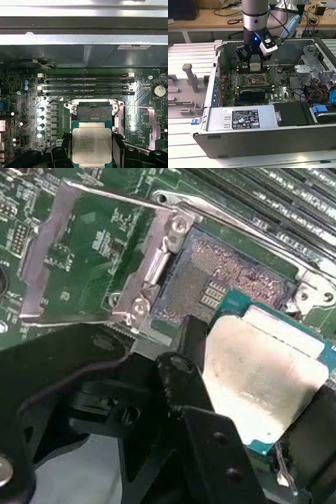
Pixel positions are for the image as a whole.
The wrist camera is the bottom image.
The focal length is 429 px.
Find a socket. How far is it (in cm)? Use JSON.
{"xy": [220, 272], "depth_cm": 21.3}
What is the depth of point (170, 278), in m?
0.214
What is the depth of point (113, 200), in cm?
20.0
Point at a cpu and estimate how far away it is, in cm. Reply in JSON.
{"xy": [263, 383], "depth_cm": 14.7}
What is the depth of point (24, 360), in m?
0.088
